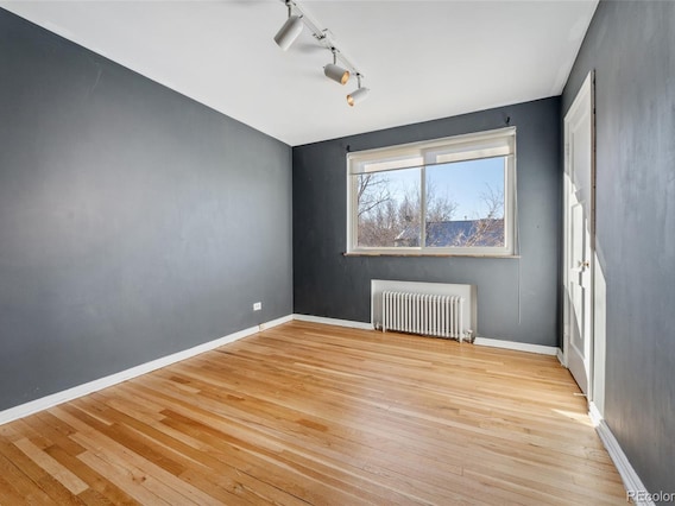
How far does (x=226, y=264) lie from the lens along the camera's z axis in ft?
11.8

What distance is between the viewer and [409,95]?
319 centimetres

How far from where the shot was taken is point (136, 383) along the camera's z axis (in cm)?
249

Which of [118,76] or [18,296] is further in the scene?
[118,76]

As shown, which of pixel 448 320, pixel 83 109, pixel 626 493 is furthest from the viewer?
pixel 448 320

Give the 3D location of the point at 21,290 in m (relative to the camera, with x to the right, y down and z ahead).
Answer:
(-2.13, 0.25, 1.95)

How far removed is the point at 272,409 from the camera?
2.12 metres

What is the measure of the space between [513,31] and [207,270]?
11.3ft

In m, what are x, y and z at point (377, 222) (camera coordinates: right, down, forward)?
(0.55, -0.43, 4.32)

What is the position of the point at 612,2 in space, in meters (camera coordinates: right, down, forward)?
(1.53, -1.39, 1.77)

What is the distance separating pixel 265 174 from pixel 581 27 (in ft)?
11.2

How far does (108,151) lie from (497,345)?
14.1ft

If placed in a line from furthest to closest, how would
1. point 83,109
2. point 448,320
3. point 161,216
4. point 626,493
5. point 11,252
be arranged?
1. point 448,320
2. point 161,216
3. point 83,109
4. point 11,252
5. point 626,493

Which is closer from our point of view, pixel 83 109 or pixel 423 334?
pixel 83 109

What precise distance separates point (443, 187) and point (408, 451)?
3059 millimetres

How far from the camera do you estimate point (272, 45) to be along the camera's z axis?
2.33 meters

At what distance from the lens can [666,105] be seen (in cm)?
123

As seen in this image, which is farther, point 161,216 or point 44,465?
point 161,216

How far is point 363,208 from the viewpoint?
441 cm

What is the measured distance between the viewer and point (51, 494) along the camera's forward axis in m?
1.34

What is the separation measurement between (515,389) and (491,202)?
207 centimetres

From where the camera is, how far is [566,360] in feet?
9.56

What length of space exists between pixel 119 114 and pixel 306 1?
183cm
